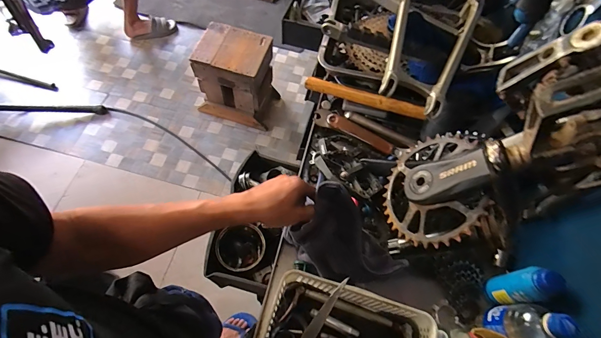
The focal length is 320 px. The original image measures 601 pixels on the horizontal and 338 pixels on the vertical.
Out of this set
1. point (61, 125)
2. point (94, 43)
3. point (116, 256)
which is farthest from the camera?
point (94, 43)

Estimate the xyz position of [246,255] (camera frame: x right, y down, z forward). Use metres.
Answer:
(-0.120, 0.190, 0.689)

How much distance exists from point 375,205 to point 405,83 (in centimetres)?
23.4

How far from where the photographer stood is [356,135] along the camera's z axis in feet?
2.24

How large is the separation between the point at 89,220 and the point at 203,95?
4.816ft

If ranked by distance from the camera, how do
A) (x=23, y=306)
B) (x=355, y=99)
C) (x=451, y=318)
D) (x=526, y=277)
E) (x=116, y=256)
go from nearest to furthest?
1. (x=23, y=306)
2. (x=116, y=256)
3. (x=526, y=277)
4. (x=451, y=318)
5. (x=355, y=99)

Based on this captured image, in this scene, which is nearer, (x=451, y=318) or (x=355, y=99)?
(x=451, y=318)

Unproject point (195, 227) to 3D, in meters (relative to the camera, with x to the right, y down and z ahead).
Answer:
(-0.146, 0.081, 0.435)

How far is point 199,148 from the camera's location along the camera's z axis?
1605mm

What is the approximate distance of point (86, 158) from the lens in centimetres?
153.6

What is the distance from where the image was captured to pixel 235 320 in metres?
1.25

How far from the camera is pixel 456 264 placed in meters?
0.57

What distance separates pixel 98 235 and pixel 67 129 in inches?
61.62

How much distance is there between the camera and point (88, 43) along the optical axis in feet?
6.02

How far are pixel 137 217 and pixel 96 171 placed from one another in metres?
1.37

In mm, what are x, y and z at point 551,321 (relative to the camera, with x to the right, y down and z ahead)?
(328, 199, 422)

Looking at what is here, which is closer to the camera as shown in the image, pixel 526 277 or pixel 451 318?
pixel 526 277

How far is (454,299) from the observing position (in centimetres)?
55.7

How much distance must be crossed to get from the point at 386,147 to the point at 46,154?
1.67 meters

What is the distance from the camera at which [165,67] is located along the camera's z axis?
181.8cm

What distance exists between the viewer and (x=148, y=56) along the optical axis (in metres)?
1.85

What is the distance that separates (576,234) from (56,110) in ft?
6.68

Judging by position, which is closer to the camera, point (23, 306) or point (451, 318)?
point (23, 306)
